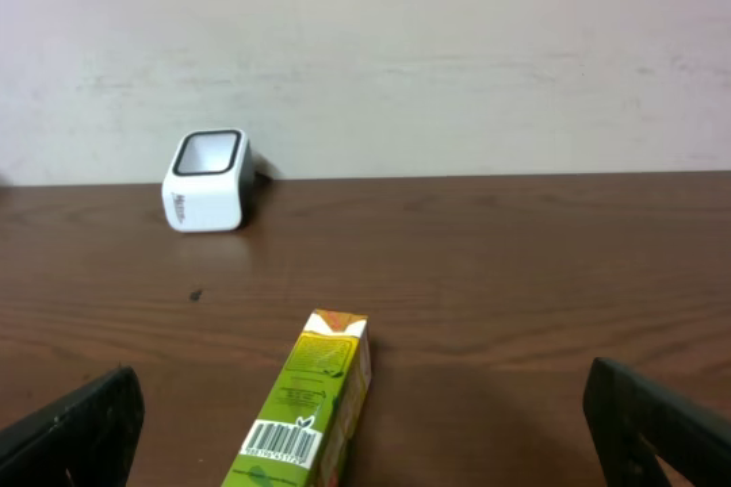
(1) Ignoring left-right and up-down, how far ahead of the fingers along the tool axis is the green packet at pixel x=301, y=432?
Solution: About 8.0 centimetres, forward only.
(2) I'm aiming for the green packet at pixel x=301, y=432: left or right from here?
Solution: My answer: left.
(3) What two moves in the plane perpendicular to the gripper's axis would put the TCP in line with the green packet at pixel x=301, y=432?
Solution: Go 2.6 centimetres to the left and 9.8 centimetres down.
